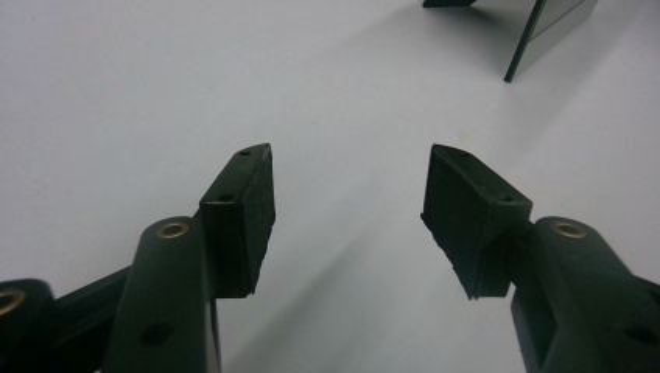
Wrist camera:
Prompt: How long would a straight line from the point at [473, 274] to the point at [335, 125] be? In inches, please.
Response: 5.1 inches

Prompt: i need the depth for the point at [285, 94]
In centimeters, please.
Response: 20.2 centimeters

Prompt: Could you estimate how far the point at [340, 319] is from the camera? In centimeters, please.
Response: 13.6 centimeters

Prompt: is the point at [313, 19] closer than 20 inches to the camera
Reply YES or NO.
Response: YES

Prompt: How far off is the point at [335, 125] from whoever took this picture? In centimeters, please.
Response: 19.5 centimeters

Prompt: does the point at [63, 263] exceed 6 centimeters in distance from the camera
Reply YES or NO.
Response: YES

